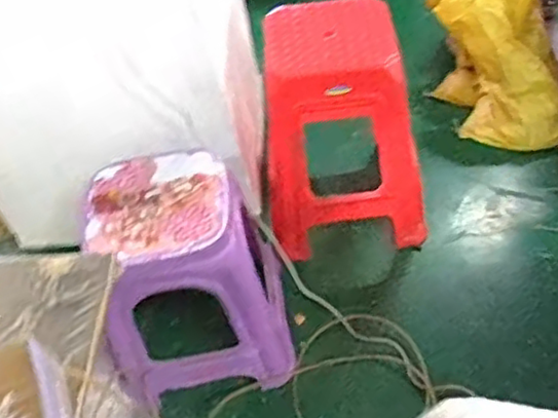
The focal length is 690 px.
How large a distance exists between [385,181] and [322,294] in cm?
34.0

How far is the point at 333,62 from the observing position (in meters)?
1.521

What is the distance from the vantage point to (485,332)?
1.860 m

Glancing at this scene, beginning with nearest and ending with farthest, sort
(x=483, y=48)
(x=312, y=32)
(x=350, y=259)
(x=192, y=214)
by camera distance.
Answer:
1. (x=192, y=214)
2. (x=312, y=32)
3. (x=350, y=259)
4. (x=483, y=48)

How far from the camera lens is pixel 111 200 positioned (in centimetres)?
140.4

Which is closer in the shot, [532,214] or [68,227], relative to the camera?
[68,227]

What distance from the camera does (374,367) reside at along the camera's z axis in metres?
1.582

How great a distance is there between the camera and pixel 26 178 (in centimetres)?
163.7

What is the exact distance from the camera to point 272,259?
5.602ft

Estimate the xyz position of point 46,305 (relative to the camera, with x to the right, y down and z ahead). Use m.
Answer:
(-0.276, 0.115, 0.860)

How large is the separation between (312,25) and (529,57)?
0.763m

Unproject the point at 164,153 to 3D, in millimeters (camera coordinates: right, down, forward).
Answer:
(-247, -122, 1531)

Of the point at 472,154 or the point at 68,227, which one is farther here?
the point at 472,154

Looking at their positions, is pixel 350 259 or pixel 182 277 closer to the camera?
pixel 182 277

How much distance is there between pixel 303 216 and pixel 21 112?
692 millimetres

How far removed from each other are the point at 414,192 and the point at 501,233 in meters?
0.304

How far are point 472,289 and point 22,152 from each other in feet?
3.866

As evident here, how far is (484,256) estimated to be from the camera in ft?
6.054

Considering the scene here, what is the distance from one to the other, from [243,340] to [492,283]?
751mm

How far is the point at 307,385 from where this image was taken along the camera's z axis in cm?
156.2

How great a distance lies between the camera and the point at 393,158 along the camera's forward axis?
5.591 feet

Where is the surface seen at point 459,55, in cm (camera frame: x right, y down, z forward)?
(61.0, -51.7, 225.5)

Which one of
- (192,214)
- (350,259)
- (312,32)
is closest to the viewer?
(192,214)
